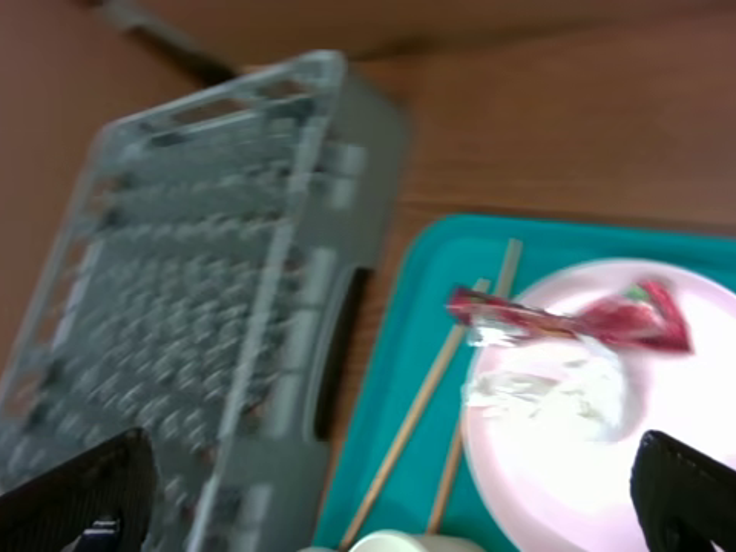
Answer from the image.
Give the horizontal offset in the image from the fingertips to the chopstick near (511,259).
Probably 85 mm right.
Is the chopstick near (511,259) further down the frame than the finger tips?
No.
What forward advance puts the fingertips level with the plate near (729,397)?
I'd say 134 mm.
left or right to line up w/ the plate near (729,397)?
My answer: right.
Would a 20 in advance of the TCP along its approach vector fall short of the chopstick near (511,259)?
no
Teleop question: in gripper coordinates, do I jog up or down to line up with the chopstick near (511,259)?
The gripper should go down.
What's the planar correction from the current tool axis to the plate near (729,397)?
It's 172 mm right and 92 mm down.
